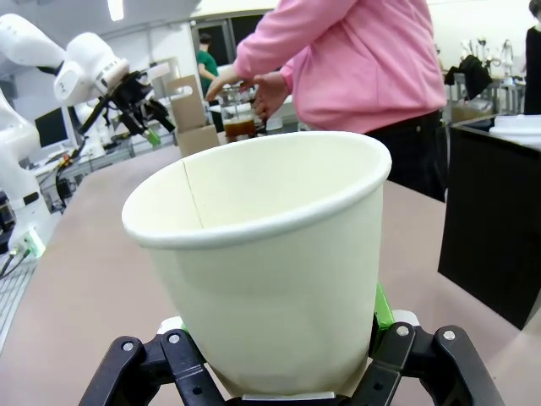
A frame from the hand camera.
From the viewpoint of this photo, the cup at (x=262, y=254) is 6 centimeters away.
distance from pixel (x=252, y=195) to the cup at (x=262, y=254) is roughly 8 centimeters
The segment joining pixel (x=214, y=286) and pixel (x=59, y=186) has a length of 250 centimeters.
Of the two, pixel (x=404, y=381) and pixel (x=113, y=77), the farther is pixel (x=113, y=77).
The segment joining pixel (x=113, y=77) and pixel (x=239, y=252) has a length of 68 centimeters.
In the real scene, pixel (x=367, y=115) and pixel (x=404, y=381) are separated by 48 centimeters, point to point.
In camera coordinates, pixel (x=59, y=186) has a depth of 197 centimeters.
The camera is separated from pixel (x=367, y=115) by 55 centimeters.
